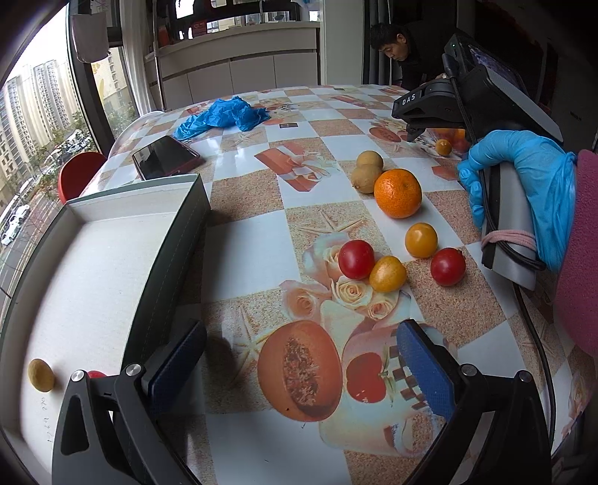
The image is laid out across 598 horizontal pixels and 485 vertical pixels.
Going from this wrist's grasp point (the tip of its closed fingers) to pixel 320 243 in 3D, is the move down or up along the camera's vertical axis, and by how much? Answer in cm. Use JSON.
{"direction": "up", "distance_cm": 4.3}

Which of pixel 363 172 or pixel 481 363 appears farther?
pixel 363 172

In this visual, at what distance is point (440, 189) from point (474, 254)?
82mm

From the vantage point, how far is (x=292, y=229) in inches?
6.34

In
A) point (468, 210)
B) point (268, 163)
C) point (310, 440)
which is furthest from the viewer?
point (268, 163)

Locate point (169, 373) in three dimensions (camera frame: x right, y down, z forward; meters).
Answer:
(-0.050, 0.045, 0.069)

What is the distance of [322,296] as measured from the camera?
0.423ft

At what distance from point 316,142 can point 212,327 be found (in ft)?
0.754

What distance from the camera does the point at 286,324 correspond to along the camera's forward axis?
4.68 inches

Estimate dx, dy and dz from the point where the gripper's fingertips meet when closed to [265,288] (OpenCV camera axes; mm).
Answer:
(-21, -15, 2)

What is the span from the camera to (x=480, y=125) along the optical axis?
0.094m

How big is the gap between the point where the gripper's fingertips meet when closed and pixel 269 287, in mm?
24

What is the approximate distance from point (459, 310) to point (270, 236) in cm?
13.5

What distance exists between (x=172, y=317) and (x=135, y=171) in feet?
0.855

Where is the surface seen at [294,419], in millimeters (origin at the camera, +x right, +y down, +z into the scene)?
(-3, 77, 88)

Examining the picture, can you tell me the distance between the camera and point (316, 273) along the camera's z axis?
0.453ft

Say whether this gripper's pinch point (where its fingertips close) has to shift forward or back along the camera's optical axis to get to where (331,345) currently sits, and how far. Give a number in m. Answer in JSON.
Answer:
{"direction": "back", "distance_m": 0.020}

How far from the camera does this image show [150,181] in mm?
158

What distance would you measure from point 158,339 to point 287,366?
0.236ft

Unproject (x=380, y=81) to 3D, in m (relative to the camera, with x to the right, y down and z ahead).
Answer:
(0.539, -1.189, 1.176)

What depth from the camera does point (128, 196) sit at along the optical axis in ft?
0.541

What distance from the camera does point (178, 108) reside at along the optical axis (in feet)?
3.797

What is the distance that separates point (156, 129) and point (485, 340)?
0.592 meters

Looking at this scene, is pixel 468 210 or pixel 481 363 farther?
pixel 468 210

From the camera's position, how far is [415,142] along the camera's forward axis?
0.852 ft

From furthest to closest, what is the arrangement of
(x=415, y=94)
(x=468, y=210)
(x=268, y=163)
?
(x=268, y=163), (x=468, y=210), (x=415, y=94)
